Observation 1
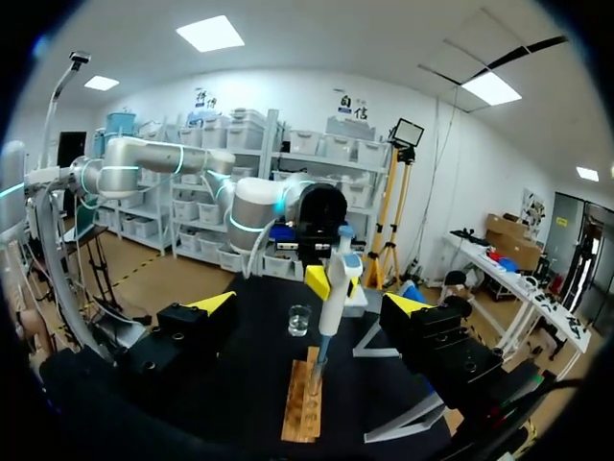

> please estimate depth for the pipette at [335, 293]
The pipette at [335, 293] has a depth from the camera of 0.7 feet.
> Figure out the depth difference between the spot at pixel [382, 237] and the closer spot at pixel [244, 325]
The camera's distance to the spot at pixel [382, 237] is greater than its distance to the spot at pixel [244, 325] by 6.2 feet.
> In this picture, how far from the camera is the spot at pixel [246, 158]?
From the look of it, the spot at pixel [246, 158] is 7.4 feet from the camera.
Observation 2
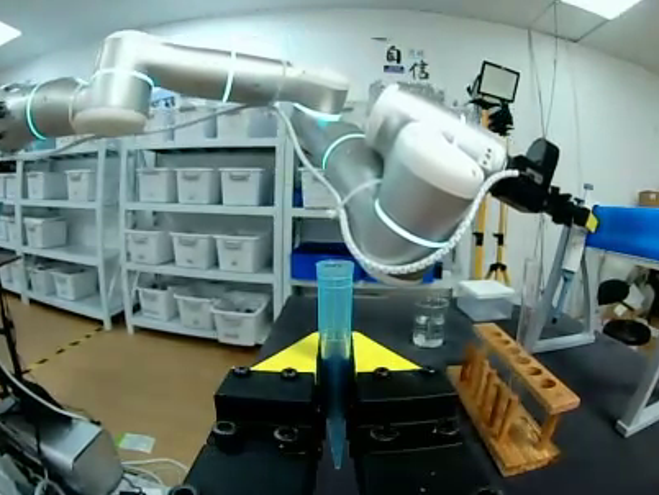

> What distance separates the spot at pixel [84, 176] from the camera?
The camera is separated from the spot at pixel [84, 176] by 6.8 feet.
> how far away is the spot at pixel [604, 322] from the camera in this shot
Measured from the camera, the spot at pixel [604, 322] is 6.0 feet away.
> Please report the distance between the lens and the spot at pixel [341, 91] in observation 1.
From where the picture was taken, the spot at pixel [341, 91] in observation 1 is about 6.9 feet away.
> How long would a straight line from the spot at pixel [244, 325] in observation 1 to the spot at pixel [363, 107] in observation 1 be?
Taking depth into account, the spot at pixel [244, 325] in observation 1 and the spot at pixel [363, 107] in observation 1 are 8.2 feet apart.
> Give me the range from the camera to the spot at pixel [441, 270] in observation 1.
The depth of the spot at pixel [441, 270] in observation 1 is 8.3 feet.
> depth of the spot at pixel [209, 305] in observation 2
The distance between the lens and the spot at pixel [209, 305] in observation 2 is 6.9 feet.
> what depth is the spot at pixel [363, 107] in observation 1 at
The photo places the spot at pixel [363, 107] in observation 1 at a depth of 7.0 feet.
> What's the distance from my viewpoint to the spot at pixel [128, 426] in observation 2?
The depth of the spot at pixel [128, 426] in observation 2 is 4.0 feet.
